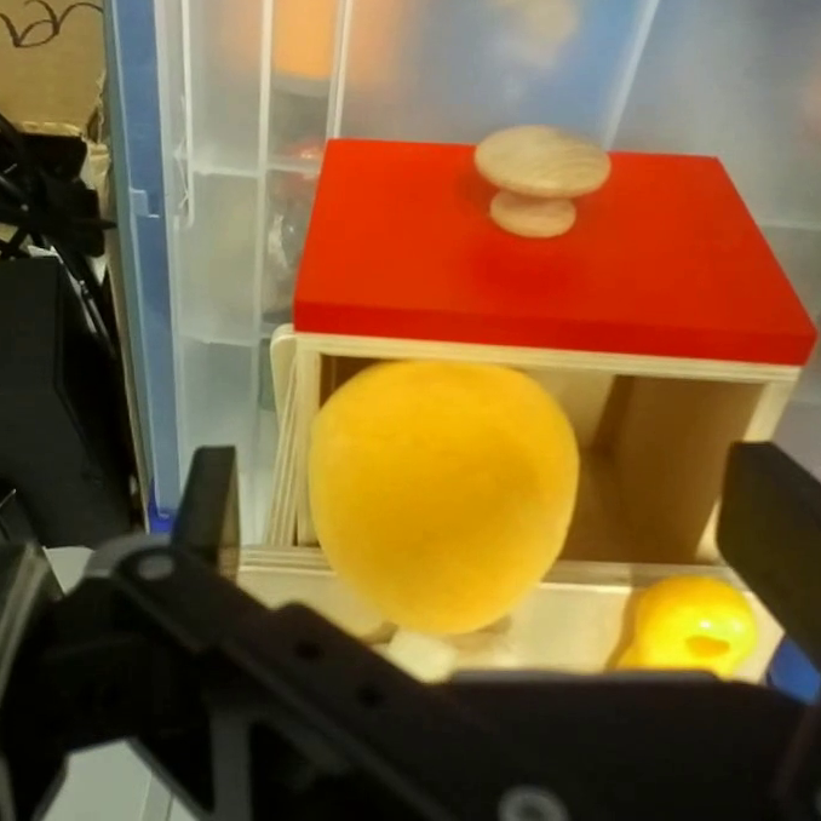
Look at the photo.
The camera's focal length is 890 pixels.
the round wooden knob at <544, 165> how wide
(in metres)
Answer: I'd say 0.026 metres.
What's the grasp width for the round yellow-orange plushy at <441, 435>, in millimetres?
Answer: Something like 63 millimetres.
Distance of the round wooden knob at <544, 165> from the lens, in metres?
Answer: About 0.212 metres from the camera.
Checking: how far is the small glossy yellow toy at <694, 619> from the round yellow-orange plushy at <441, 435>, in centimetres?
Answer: That's roughly 7.8 centimetres.
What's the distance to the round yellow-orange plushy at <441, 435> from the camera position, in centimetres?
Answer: Roughly 20.2 centimetres from the viewpoint.
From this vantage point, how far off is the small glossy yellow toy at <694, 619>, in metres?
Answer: Approximately 0.214 metres.
